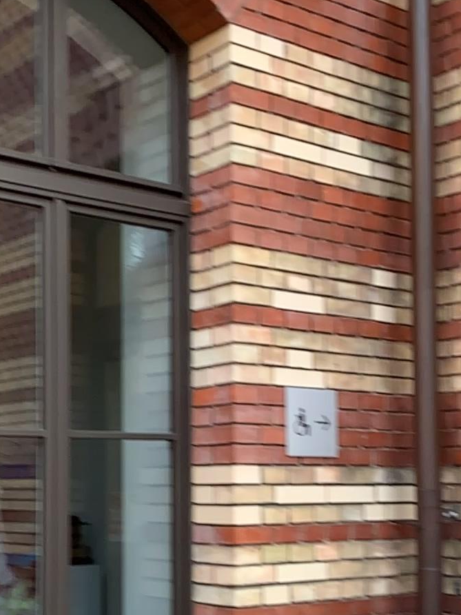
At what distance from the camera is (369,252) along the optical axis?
4328mm

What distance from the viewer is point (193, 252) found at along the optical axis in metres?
3.80

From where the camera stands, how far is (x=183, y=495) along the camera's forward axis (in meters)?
3.84

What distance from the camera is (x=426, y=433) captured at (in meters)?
4.24

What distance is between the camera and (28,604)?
11.5ft

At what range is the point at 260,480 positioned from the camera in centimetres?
382

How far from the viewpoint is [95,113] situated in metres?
4.33

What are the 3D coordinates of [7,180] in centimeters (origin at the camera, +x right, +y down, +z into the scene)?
(-73, -41, 365)

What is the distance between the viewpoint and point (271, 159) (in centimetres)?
405

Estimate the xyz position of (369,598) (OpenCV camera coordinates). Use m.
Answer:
(0.53, 1.11, 4.10)

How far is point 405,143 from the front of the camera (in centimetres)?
443
